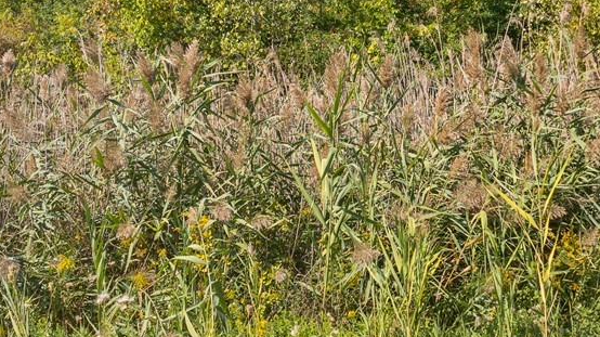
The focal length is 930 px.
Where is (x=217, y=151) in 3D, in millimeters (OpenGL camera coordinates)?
(-408, 90, -4686)

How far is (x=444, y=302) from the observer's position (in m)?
4.31

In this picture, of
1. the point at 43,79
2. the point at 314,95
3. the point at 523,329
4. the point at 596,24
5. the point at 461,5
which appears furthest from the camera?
the point at 461,5

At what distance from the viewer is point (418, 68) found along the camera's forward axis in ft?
18.5

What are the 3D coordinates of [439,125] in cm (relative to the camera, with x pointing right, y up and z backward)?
(66, 20, -436)

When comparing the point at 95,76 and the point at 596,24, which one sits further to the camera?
the point at 596,24

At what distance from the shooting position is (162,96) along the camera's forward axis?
481 centimetres

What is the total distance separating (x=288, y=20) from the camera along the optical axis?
14071 mm

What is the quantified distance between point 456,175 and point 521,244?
0.44 metres

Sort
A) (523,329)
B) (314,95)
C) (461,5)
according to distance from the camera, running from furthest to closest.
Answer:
(461,5) → (314,95) → (523,329)

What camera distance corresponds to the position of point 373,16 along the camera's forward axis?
58.7 feet

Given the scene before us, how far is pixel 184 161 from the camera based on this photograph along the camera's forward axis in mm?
4587

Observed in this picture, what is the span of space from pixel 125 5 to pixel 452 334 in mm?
12024

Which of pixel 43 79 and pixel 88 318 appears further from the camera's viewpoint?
pixel 43 79

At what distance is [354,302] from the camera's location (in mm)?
4416

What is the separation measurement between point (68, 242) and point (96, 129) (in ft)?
1.92

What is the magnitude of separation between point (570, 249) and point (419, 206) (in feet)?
2.48

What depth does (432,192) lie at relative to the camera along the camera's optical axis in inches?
175

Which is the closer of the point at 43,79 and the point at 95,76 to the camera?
the point at 95,76

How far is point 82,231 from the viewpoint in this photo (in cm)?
491

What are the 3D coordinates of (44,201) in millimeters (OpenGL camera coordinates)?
(-1262, -155, -4797)

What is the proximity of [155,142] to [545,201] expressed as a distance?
189 centimetres

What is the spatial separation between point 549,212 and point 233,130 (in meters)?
1.65
